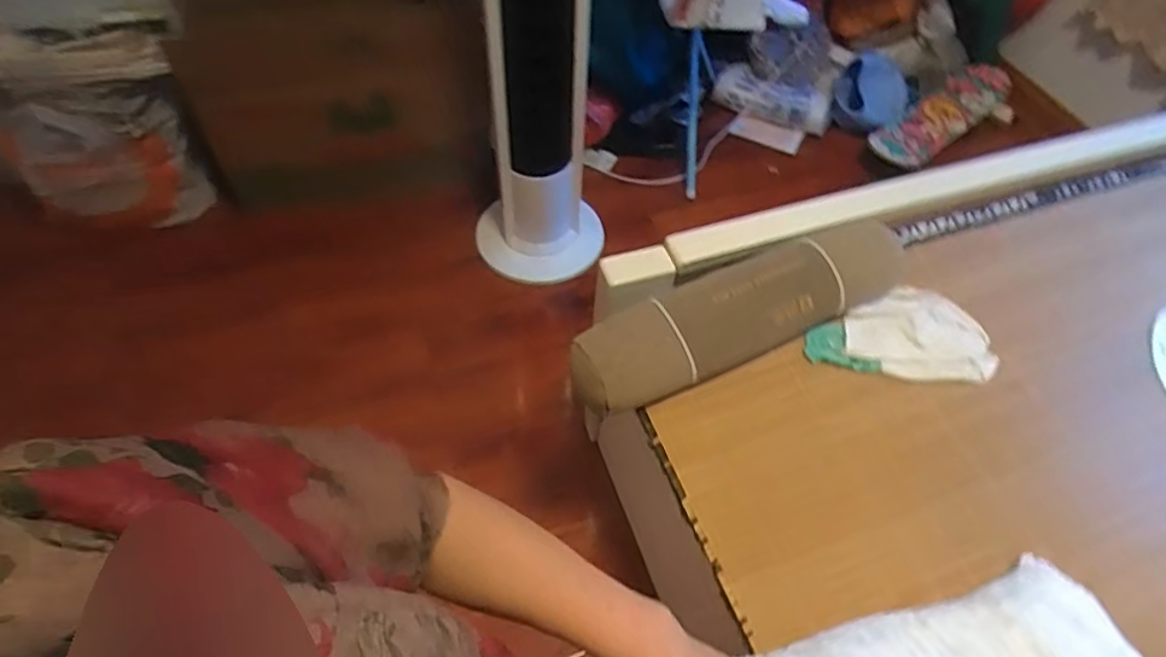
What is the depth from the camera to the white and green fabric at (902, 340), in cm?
91.8
